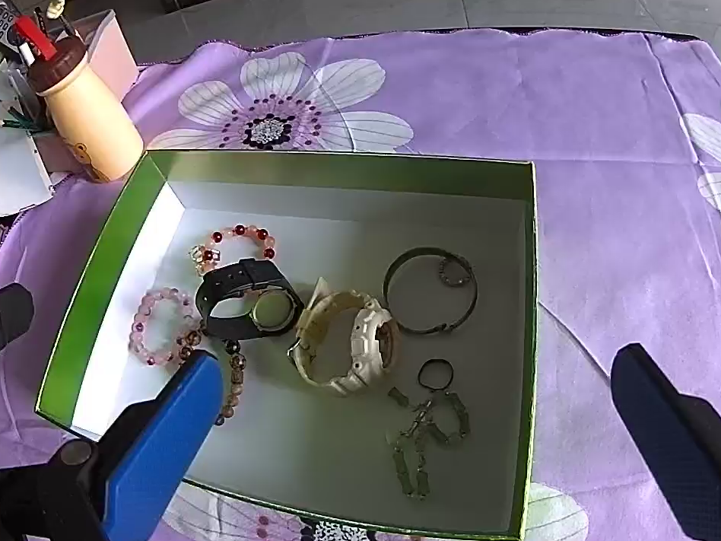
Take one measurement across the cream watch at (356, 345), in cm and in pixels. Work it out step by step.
Real size ≈ 6.3 cm
Edges: (297, 325), (395, 359)
Size in pixels = sqrt((395 - 297)^2 + (359 - 325)^2) = 104 px
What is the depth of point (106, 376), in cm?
25.9
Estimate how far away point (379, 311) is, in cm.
26.5
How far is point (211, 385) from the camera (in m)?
0.10
